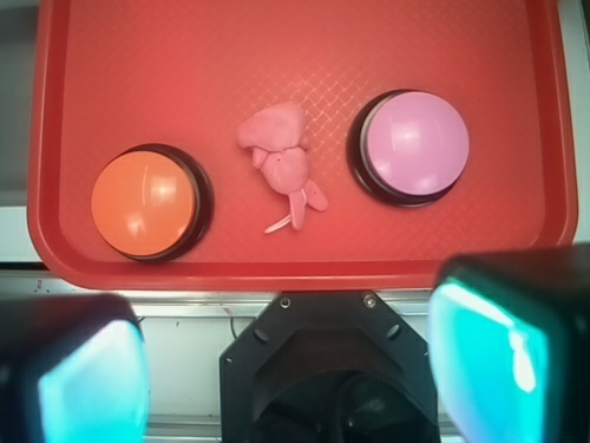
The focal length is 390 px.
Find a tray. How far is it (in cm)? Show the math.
Position in the image: (169, 6)
Endpoints: (33, 99), (566, 94)
Apparent size = sqrt((566 - 33)^2 + (99 - 94)^2) = 533 px
Real size ≈ 41.0 cm
Depth = focal length * real size / apparent size = 390 * 41.0 / 533 = 30.0 cm
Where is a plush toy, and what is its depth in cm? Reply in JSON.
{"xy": [283, 169], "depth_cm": 26.6}
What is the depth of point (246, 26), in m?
0.306
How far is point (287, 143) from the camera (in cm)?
26.3
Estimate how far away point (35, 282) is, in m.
0.290
